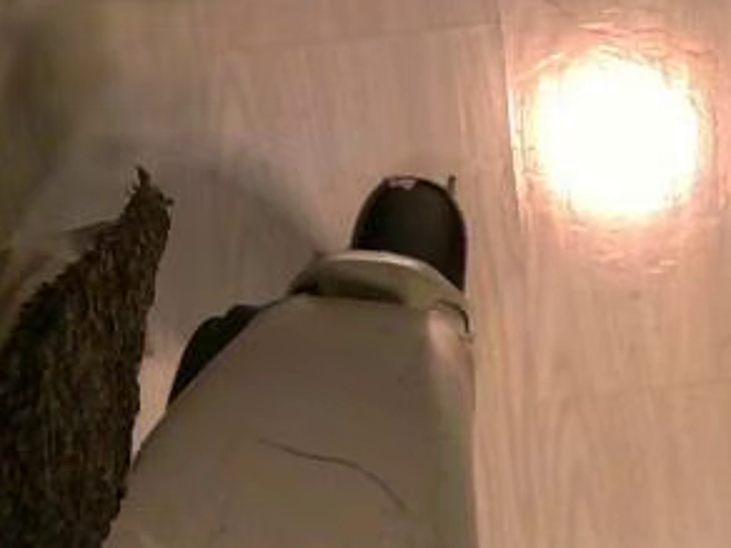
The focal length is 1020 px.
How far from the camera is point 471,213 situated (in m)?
0.639

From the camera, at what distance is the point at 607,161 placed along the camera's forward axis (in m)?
0.630

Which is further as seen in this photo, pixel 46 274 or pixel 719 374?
pixel 719 374

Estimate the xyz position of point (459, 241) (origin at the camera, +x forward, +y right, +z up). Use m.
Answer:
(0.630, 0.059, 0.021)

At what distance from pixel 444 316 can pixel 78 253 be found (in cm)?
22.0

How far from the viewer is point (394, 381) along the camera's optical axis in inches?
8.24

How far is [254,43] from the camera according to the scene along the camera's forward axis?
62.0 centimetres

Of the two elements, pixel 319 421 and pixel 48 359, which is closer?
pixel 48 359

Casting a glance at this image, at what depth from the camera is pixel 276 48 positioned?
24.43 inches

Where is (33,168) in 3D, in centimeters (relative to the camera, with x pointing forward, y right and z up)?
(64.4, -21.4, 6.8)

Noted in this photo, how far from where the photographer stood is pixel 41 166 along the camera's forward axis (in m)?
0.644

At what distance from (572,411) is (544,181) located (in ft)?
0.497

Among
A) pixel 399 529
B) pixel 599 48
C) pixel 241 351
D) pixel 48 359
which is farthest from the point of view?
pixel 599 48

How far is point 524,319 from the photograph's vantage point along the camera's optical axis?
65.2 centimetres

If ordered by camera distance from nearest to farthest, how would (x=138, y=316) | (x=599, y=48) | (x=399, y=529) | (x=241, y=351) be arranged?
(x=138, y=316), (x=399, y=529), (x=241, y=351), (x=599, y=48)

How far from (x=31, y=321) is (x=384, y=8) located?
0.564m

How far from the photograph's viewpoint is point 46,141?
2.100ft

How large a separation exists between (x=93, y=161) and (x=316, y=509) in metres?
0.526

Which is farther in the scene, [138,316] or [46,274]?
[138,316]

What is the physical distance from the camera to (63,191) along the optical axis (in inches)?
25.45

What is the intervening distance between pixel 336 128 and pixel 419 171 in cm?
5.9

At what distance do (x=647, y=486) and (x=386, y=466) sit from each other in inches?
21.41

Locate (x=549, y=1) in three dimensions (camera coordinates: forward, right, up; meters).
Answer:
(0.609, 0.115, 0.170)
